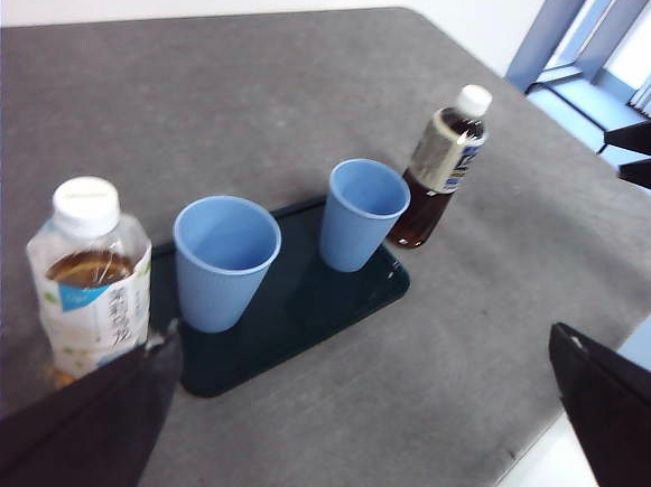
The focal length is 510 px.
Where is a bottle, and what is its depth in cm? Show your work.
Pixel: (454, 134)
Edges: (414, 151), (462, 178)
Size in the image = √((462 - 414)² + (178 - 151)²) = 55 px
Actual size ≈ 6.1 cm
Depth = focal length × actual size / size in the image = 510 × 6.1 / 55 = 56.6 cm
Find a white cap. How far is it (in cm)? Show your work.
Pixel: (85, 202)
Edges: (86, 177), (86, 237)
Size in the image = 237 - 177 = 60 px
Actual size ≈ 3.3 cm
Depth = focal length × actual size / size in the image = 510 × 3.3 / 60 = 28.1 cm
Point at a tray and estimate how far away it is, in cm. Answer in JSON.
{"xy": [305, 302], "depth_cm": 53.7}
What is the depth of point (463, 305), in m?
0.613
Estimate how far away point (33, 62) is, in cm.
64.9
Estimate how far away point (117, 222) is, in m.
0.295
